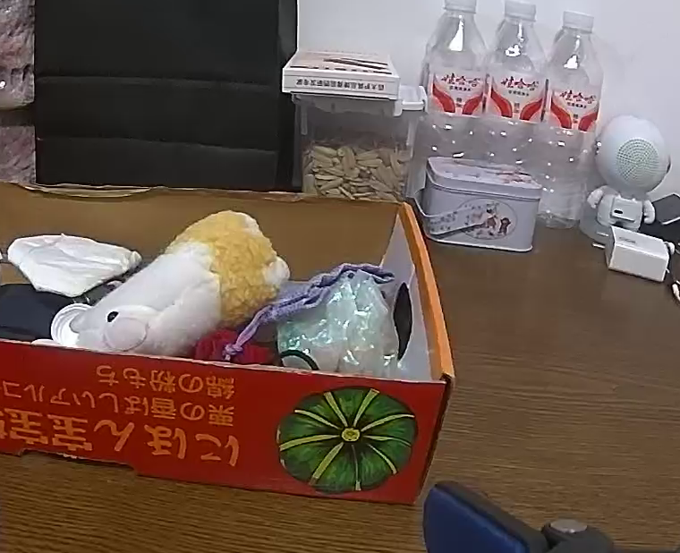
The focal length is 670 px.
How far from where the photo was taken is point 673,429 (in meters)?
0.38

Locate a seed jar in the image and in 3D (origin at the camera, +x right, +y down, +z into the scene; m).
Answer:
(354, 138), at (0.016, -0.126, 0.603)

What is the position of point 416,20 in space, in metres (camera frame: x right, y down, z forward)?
(0.088, -0.270, 0.670)

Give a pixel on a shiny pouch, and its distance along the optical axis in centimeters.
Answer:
(345, 317), 34.8 centimeters

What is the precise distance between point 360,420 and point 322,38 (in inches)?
20.41

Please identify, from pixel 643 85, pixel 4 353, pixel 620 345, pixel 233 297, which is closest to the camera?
pixel 4 353

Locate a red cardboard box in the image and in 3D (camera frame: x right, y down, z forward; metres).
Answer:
[126, 420], at (-0.092, 0.063, 0.277)

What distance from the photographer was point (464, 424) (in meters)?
0.37

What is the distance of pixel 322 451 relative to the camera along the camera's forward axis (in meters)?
0.28

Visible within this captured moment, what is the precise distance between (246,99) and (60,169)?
21.1cm

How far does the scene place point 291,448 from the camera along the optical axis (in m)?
0.28

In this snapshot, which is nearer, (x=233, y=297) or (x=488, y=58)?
(x=233, y=297)

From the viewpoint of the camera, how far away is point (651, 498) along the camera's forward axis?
0.32 metres

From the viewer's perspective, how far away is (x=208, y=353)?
13.29 inches

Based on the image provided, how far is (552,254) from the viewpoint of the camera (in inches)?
24.42

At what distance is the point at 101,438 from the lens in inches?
11.12

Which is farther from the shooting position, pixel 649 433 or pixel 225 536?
pixel 649 433

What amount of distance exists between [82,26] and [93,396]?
456 millimetres

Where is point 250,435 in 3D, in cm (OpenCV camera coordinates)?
(-3.8, 6.8, 27.8)

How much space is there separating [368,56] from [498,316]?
0.972 ft
